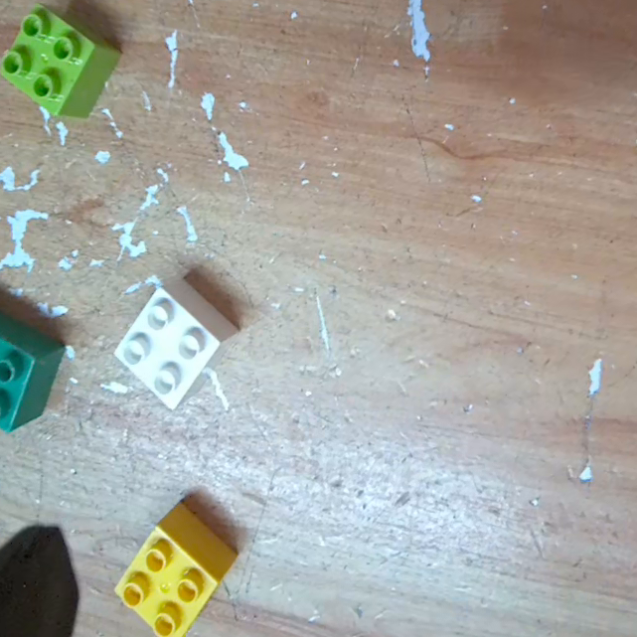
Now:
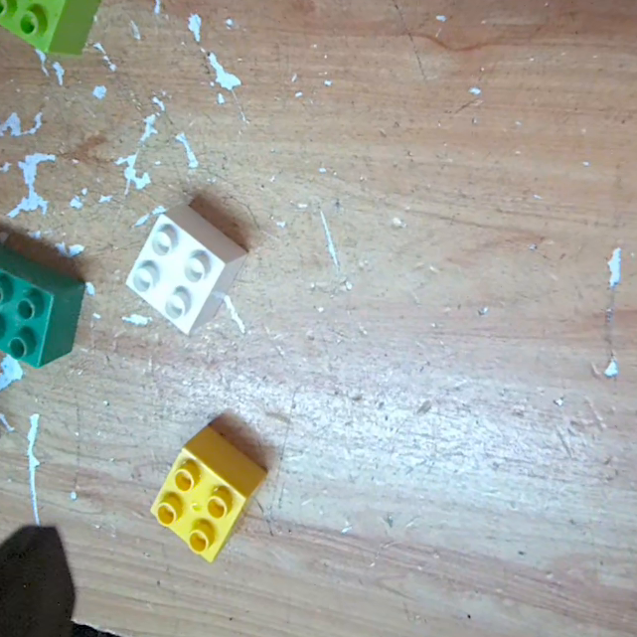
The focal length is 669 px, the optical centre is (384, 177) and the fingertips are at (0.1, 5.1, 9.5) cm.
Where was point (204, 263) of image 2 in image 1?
[199, 340]
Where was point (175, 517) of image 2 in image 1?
[141, 598]
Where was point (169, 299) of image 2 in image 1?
[159, 374]
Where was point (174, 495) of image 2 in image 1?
[142, 575]
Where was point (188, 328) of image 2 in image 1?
[173, 403]
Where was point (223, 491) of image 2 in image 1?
[194, 574]
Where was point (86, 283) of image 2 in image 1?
[67, 346]
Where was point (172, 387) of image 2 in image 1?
[146, 460]
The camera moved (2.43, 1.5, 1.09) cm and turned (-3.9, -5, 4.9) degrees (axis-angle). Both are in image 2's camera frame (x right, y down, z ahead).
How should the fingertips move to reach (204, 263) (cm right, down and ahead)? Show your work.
Same point in image 1: (199, 340)
Lens distortion: small
With the camera's turn undone = (199, 340) rotated by (3.9, 5, -4.9) degrees = (275, 302)
Shift in x = 275 - 204 = 71 px
Pixels from centre = 275 - 384 = -109 px
Depth = (focal length · move right - pixels from centre · move ahead) / shift = (669 · 2.43 - (-109) · 1.09) / 71 = (1625.67 - (-118.81)) / 71 = 1744.48 / 71 = 24.6 cm
Right of the camera ≈ -6.6 cm
Down from the camera ≈ 3.0 cm
From the fingertips = (right, down, depth) - fingertips = (-6.6, 3.0, 24.6) - (0.1, 5.1, 9.5) = (-6.7, -2.1, 15.1) cm
Between the fingers? no
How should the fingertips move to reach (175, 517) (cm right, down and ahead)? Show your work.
Same point in image 1: (141, 598)
Lens distortion: small
With the camera's turn undone = (141, 598) rotated by (3.9, 5, -4.9) degrees = (245, 543)
Shift in x = 245 - 175 = 70 px
Pixels from centre = 245 - 384 = -139 px
Depth = (focal length · move right - pixels from centre · move ahead) / shift = (669 · 2.43 - (-139) · 1.09) / 70 = (1625.67 - (-151.51)) / 70 = 1777.18 / 70 = 25.4 cm
Right of the camera ≈ -7.9 cm
Down from the camera ≈ 12.1 cm
From the fingertips = (right, down, depth) - fingertips = (-7.9, 12.1, 25.4) - (0.1, 5.1, 9.5) = (-8.0, 7.0, 15.9) cm
Between the fingers? no
